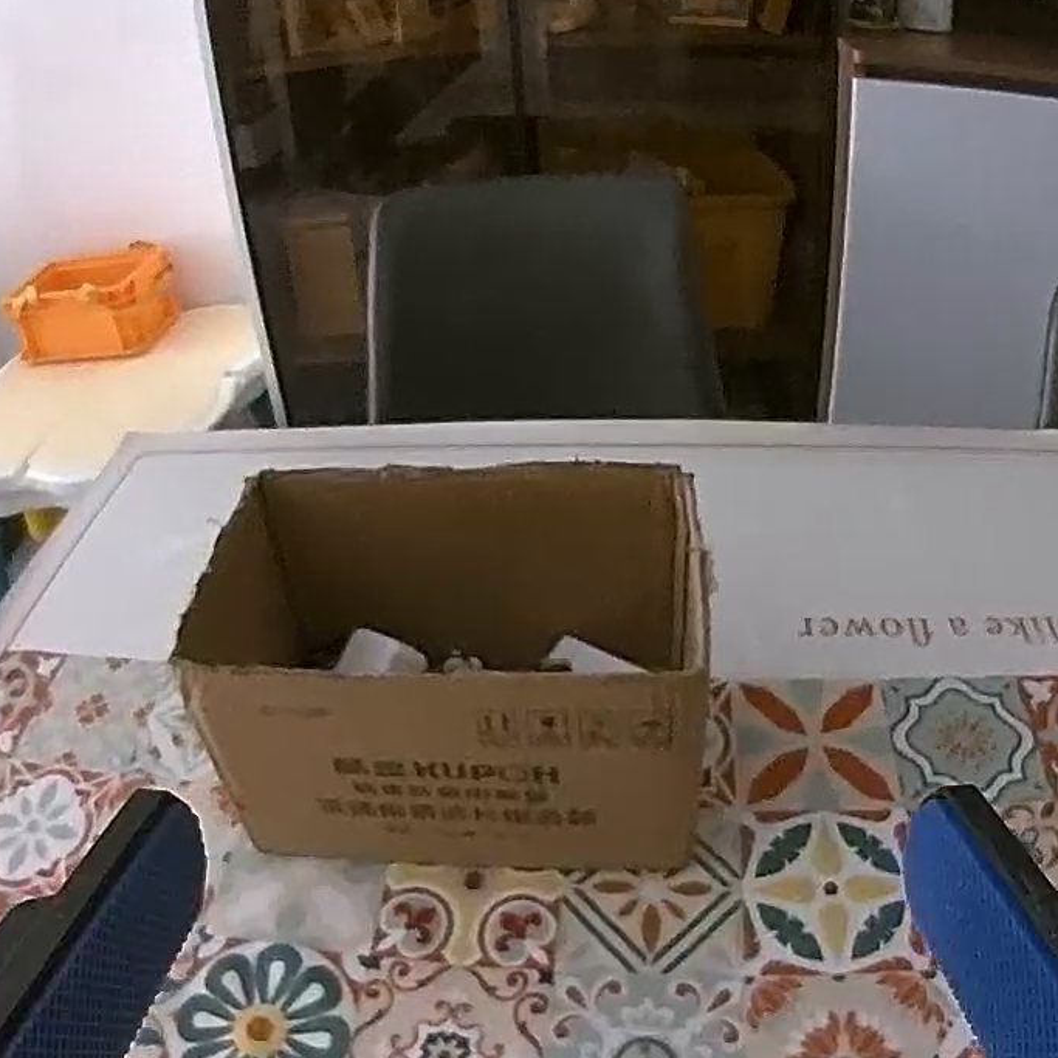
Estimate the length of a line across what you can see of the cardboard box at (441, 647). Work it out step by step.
Physical size ~ 20.2 cm
Opposite edges: (441, 468), (441, 862)
Size in the image = 862 - 468 = 394 px
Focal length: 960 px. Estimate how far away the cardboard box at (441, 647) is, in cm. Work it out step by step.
Depth = focal length * physical size / size in the image = 960 * 20.2 / 394 = 49.2 cm
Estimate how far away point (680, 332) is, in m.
1.07
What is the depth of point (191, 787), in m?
0.53
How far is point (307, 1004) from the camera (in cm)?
41.2
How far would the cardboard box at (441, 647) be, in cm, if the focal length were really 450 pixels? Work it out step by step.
Depth = focal length * physical size / size in the image = 450 * 20.2 / 394 = 23.1 cm
